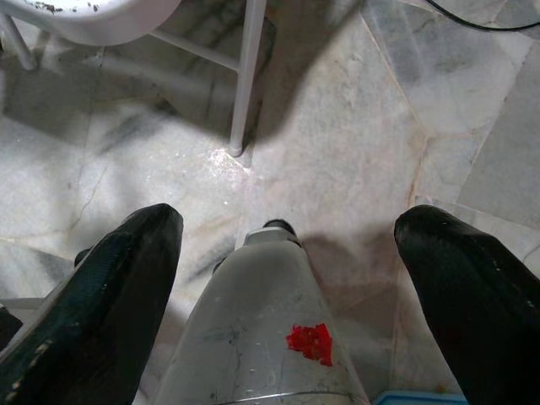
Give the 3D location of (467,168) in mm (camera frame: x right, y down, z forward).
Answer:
(342, -52, 595)

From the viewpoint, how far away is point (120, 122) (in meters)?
0.60

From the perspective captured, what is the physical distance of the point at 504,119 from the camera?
23.32 inches

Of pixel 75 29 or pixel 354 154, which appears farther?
pixel 354 154

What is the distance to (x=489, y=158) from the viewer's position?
0.59 m

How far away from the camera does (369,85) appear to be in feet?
1.95

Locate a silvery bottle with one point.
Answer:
[262, 338]

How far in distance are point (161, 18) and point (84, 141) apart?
470 millimetres

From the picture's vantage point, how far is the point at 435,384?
60.9 cm

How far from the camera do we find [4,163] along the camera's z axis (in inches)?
24.16

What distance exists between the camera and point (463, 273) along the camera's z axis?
70 millimetres

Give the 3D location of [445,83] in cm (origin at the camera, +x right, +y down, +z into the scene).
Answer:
(30.5, -19.9, 59.3)

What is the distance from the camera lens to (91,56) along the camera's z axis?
0.60m

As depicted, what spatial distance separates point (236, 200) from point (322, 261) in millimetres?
187

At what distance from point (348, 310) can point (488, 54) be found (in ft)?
1.68

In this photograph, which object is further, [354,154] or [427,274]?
[354,154]

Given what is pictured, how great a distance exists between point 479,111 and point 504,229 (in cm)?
21.1

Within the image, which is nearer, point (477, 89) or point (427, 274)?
point (427, 274)
